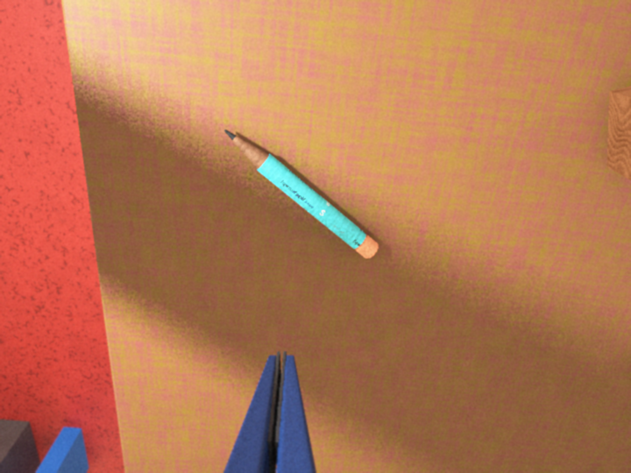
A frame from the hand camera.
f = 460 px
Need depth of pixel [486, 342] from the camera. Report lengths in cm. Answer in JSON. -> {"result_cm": 33.0}
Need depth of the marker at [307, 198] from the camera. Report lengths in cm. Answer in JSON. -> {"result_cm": 26.9}
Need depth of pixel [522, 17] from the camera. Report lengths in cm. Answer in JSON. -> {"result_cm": 23.6}
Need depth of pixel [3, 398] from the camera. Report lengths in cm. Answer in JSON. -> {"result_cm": 127.1}
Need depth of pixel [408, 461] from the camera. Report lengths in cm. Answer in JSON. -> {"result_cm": 38.8}
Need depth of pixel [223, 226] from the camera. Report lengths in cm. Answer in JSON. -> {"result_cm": 29.1}
